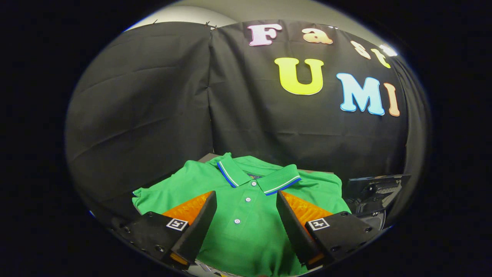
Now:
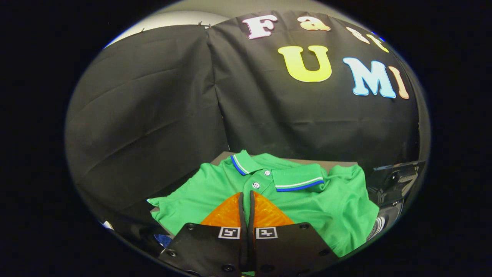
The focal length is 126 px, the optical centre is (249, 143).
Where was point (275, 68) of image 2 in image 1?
[268, 78]
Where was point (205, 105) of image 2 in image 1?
[195, 107]
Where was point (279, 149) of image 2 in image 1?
[262, 157]
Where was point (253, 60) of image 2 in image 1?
[249, 68]
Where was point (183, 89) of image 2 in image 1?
[177, 88]
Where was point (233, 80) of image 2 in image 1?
[227, 85]
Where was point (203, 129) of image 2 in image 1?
[190, 129]
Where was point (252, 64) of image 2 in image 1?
[248, 72]
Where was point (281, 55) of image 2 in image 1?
[276, 65]
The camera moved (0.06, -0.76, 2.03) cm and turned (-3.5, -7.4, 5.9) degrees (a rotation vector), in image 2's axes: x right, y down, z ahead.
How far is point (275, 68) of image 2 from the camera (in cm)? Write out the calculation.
Match in image 1: (268, 78)
Lens distortion: too large to triangulate
Depth by eye ≈ 63.6 cm
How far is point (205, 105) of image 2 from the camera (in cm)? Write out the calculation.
Match in image 1: (195, 107)
Lens distortion: too large to triangulate
Depth by eye ≈ 73.7 cm
